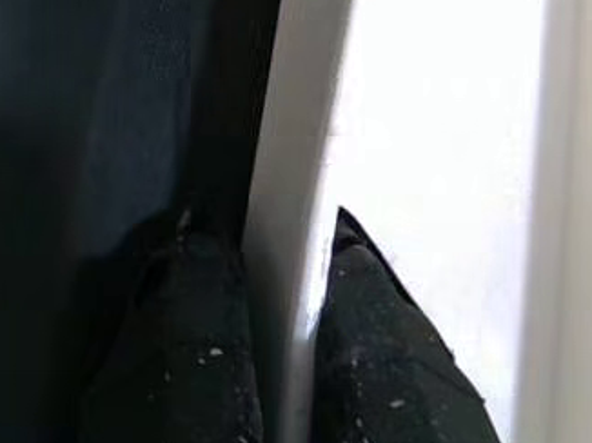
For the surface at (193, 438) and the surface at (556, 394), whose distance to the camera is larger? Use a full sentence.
Of the surface at (193, 438) and the surface at (556, 394), the camera is farther from the surface at (556, 394).
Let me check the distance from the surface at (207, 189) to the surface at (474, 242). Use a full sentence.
Going straight from the surface at (207, 189) to the surface at (474, 242) covers 2.6 inches.
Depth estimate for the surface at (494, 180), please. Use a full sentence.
The scene depth at the surface at (494, 180) is 6.1 inches.
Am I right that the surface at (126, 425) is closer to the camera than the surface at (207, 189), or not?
yes
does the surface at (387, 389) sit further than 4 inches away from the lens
no
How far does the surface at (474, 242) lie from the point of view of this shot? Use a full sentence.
The surface at (474, 242) lies at roughly 5.9 inches from the camera.
